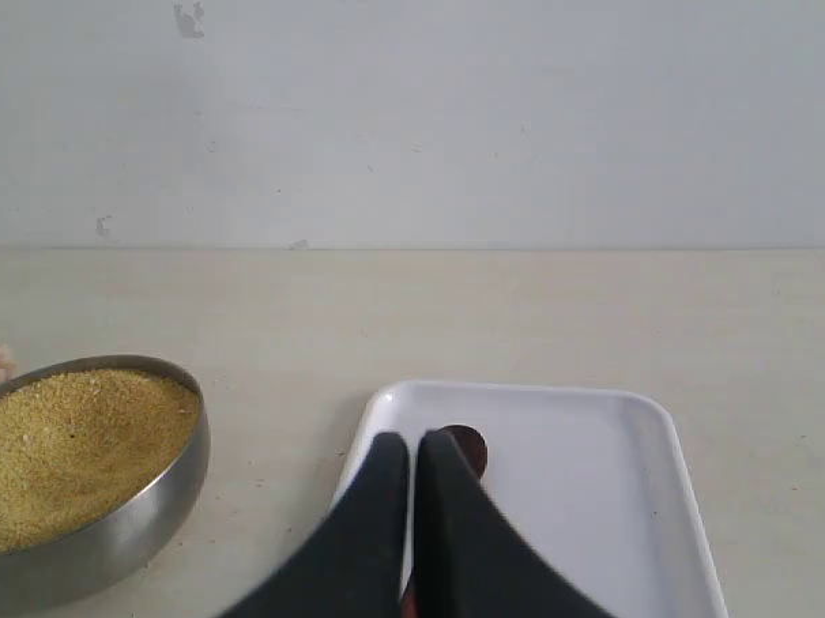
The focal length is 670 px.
Prompt: How far does the hand have to reach forward to get level with the white tray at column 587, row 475? Use cm. Digits only.
Response: 23.7

Prompt: can u tell if the white tray is left or right of gripper
Response: right

